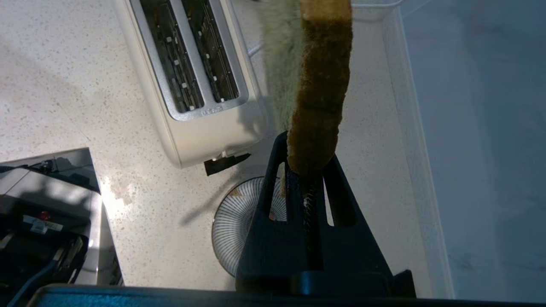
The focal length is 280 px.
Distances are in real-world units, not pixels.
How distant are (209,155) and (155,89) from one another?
3.63 inches

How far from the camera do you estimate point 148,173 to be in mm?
436

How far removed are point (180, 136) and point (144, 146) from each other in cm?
17.2

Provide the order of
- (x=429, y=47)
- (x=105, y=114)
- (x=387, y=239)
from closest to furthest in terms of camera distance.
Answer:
(x=105, y=114) < (x=429, y=47) < (x=387, y=239)

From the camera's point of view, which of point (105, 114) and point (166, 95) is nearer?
point (166, 95)

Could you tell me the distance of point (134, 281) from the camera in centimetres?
42.5

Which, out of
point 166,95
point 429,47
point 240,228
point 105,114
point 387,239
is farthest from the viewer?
point 387,239

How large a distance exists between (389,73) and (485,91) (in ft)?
0.645

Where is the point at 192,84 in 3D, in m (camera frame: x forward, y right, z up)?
(0.307, -0.092, 0.078)

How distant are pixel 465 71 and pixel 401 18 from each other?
178mm

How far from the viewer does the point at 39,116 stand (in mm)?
389

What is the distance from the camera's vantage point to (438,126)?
555 millimetres

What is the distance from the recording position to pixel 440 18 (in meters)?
0.504

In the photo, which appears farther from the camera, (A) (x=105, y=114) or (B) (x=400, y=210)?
(B) (x=400, y=210)

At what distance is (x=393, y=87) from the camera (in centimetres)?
61.4

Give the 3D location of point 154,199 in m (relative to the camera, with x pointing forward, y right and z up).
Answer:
(0.438, -0.192, -0.073)

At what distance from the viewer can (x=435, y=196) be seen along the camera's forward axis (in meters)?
0.590

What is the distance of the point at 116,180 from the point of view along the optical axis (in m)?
0.420

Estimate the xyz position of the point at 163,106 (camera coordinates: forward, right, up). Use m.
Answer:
(0.296, -0.119, 0.051)

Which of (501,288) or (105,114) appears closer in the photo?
(105,114)

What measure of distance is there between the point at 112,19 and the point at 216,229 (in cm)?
36.9

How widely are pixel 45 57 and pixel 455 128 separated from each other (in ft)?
2.287

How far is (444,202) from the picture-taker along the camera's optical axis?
1.881ft
